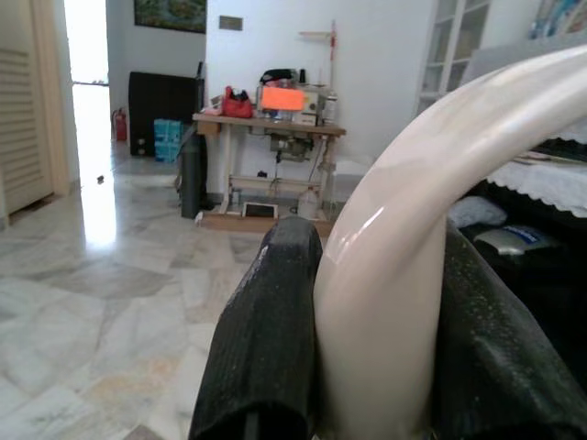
Q: Please verify whether the lens is less than 1 in from point (537, 109).
A: No.
Q: How much distance separates the camera from point (162, 365)? Tell me briefly.
A: 45.0 in.
Q: dist point (582, 201) to point (537, 109)? Tell me briefly.
A: About 49.9 in.
Q: So how much further back is point (102, 379) than point (360, 388), then? Tell me briefly.
A: Around 39.8 in deeper.
Q: What is the distance between the camera and point (582, 201)? Tell me briefly.
A: 41.9 in from the camera.
